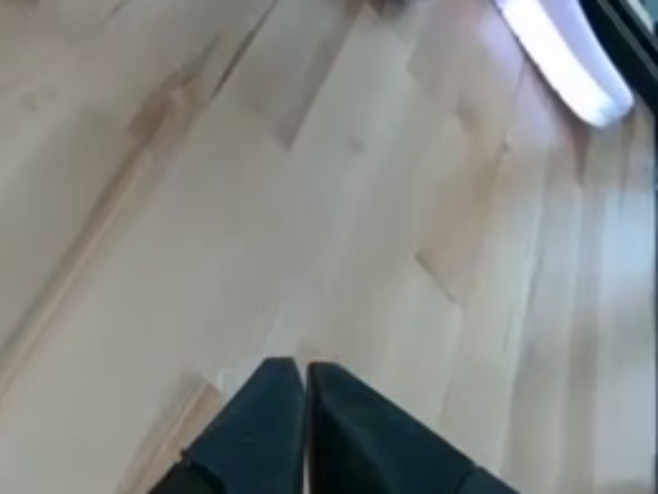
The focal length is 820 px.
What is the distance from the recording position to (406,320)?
34.2 cm

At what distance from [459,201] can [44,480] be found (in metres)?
0.246

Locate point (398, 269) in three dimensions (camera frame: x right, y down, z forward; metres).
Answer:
(0.028, 0.010, 0.349)

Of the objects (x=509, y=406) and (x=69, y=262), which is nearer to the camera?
(x=69, y=262)

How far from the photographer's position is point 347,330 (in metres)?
0.316

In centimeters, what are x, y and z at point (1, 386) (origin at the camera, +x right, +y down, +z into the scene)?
(-8.9, 3.8, 21.3)

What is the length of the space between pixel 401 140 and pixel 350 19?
6.2 cm

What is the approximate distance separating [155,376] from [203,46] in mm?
130

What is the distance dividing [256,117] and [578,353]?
21.9 centimetres

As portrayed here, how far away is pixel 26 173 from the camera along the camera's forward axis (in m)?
0.237

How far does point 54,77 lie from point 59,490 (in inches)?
5.03

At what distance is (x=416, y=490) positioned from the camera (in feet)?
0.230

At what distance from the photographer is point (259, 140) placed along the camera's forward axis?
0.313 meters

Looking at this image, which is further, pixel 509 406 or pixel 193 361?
pixel 509 406

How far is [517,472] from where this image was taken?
0.366 m

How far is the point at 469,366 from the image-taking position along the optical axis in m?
0.364

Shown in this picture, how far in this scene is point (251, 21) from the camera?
0.331 m

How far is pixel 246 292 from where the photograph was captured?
285 millimetres

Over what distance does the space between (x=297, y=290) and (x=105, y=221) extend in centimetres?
8.1

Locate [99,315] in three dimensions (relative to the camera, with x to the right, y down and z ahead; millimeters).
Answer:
(-69, 21, 241)
